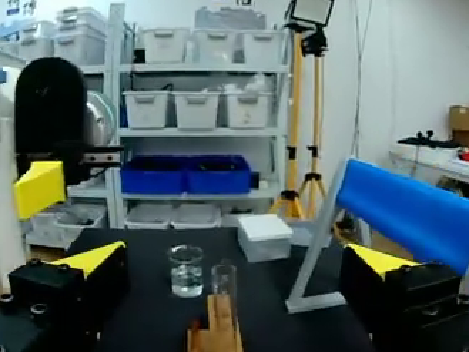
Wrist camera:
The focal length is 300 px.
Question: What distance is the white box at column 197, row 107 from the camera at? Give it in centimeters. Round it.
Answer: 182 centimeters.

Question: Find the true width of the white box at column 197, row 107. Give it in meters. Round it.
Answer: 0.25 meters.

